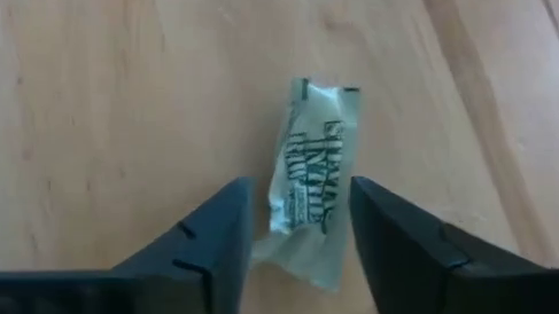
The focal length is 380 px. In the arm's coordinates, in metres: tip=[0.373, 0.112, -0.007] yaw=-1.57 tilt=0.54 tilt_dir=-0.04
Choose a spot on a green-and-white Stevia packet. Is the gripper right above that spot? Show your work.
Green-and-white Stevia packet: pixel (304, 243)
Spot straight below the gripper: (309, 198)
Gap right in the picture: about -0.002 m
Gap up in the picture: about -0.013 m
Picture right, in the arm's axes = (cos(yaw), sin(yaw)) = (cos(-1.57), sin(-1.57)) = (0.001, -1.000)
Picture up, in the arm's axes = (-sin(yaw), cos(yaw)) = (1.000, 0.001)
Move = gap right * picture right + gap up * picture up = -0.002 * (0.001, -1.000) + (-0.013) * (1.000, 0.001) = (-0.013, 0.002) m
Target = tip + move = (0.373, 0.112) + (-0.013, 0.002) = (0.360, 0.114) m
Length of the move = sqrt((-0.013)^2 + 0.002^2) = 0.013 m
Lined up (within 0.02 m)? 0.013 < 0.02, so yes
